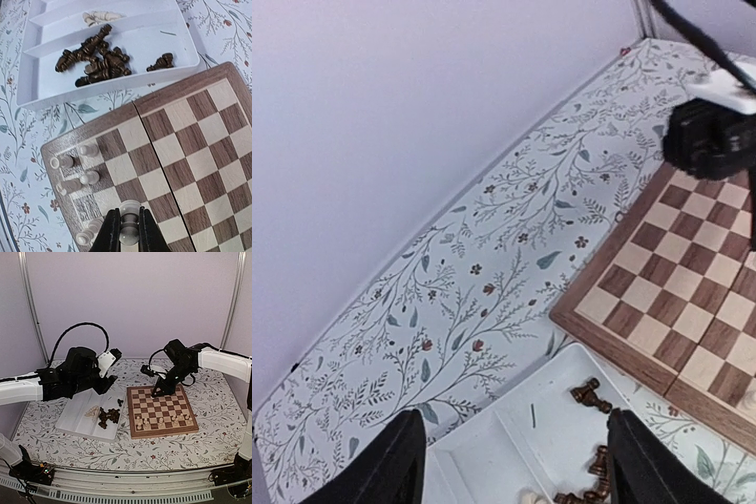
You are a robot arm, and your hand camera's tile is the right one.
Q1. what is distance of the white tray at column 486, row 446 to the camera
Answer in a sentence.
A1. It's about 0.326 m away.

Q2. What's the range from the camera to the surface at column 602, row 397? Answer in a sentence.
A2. The camera is 0.306 m from the surface at column 602, row 397.

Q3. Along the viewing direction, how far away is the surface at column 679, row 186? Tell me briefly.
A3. Depth: 0.372 m.

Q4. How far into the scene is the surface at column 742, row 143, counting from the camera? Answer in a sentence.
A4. It's roughly 0.108 m from the lens.

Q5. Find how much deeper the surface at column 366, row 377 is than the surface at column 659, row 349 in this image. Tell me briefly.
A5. 0.160 m.

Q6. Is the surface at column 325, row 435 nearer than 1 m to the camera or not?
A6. yes

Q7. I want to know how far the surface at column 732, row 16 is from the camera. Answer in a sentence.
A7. I'd say 0.474 m.

